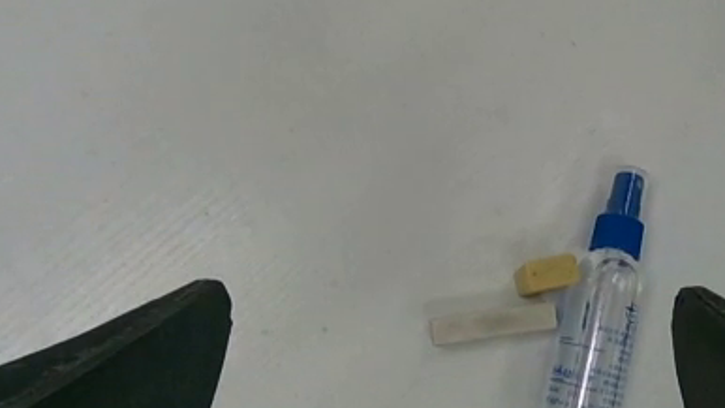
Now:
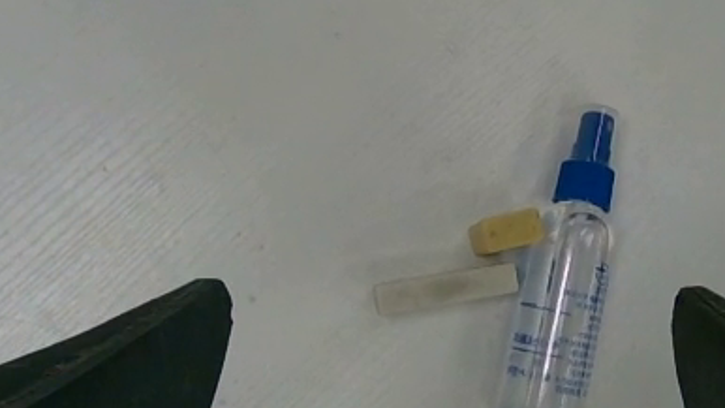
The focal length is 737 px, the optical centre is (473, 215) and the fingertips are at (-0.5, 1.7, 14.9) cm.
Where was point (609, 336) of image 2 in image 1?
[640, 369]
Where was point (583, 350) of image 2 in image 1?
[614, 381]
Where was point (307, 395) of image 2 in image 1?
out of view
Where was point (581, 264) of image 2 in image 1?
[613, 305]
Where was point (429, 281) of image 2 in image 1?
[478, 315]
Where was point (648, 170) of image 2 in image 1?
[676, 224]
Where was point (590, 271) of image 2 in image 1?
[621, 311]
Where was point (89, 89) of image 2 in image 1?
[198, 147]
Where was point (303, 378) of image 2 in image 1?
[365, 400]
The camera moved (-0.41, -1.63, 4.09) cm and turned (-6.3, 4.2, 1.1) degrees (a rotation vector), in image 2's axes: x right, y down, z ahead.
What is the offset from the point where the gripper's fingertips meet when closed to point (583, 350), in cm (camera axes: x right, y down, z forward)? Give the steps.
In image 1: (614, 381)
Lens distortion: small
Without the rotation = (614, 381) rotated by (6.3, -4.2, -1.1) degrees = (559, 294)
Parallax in y = 294 − 350 = -56 px
Pixels from centre = 294 − 215 = 79 px
Depth = (focal length × move down − pixels from centre × move ahead) / parallax = (737 × (-1.63) − 79 × 4.09) / (-56) = (-1201.31 − 323.11) / (-56) = -1524.42 / (-56) = 27.2 cm
Right of the camera = (x − centre x) × depth / focal length = (583 − 473) × 27.2 / 737 = 4.1 cm
Down from the camera = (y − centre y) × depth / focal length = (350 − 215) × 27.2 / 737 = 5.0 cm
From the fingertips = (right, down, depth) − fingertips = (4.1, 5.0, 27.2) − (-0.5, 1.7, 14.9) = (4.6, 3.3, 12.3) cm
Is that point where the fingertips would close? no
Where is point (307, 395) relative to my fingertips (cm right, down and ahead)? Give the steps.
In image 1: out of view, so can't triangulate
Depth by eye ≈ 28.0 cm
Right of the camera = (x − centre x) × depth / focal length = (307 − 473) × 28.0 / 737 = -6.3 cm
Down from the camera = (y − centre y) × depth / focal length = (395 − 215) × 28.0 / 737 = 6.8 cm
From the fingertips = (right, down, depth) − fingertips = (-6.3, 6.8, 28.0) − (-0.5, 1.7, 14.9) = (-5.8, 5.1, 13.1) cm
Is that point where the fingertips would close? no
